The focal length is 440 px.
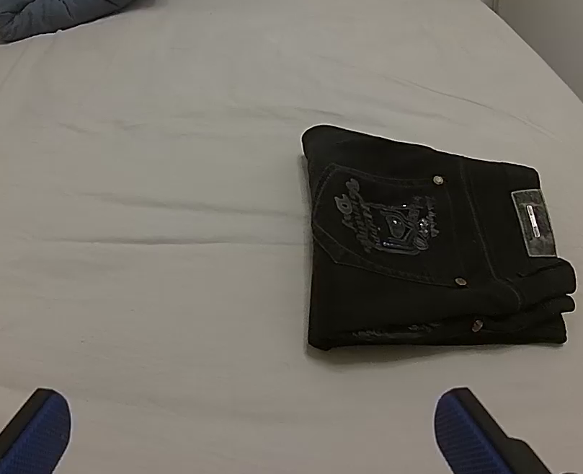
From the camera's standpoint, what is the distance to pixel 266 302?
352 millimetres

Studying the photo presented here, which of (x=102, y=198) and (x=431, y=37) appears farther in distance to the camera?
(x=431, y=37)

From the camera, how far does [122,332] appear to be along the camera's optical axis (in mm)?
316

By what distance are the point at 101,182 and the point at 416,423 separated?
380 millimetres

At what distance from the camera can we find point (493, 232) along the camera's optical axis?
0.400 meters

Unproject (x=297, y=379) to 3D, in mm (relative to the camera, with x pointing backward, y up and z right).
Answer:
(-306, -102, 5)

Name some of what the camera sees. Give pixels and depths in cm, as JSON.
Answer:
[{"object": "pants", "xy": [435, 242], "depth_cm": 38.5}]

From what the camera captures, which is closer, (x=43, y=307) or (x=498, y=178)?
(x=43, y=307)

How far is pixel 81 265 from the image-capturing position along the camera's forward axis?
1.174 ft

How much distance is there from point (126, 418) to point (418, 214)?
307 mm

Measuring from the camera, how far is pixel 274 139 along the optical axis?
0.514m

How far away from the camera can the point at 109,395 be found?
10.96 inches

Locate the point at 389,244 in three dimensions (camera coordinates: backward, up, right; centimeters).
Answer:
(-37.9, -0.7, 8.6)

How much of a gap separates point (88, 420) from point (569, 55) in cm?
268.4

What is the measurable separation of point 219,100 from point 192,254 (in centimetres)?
27.5

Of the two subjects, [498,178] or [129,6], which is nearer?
[498,178]

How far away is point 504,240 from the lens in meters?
0.396

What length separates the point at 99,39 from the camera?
2.360ft
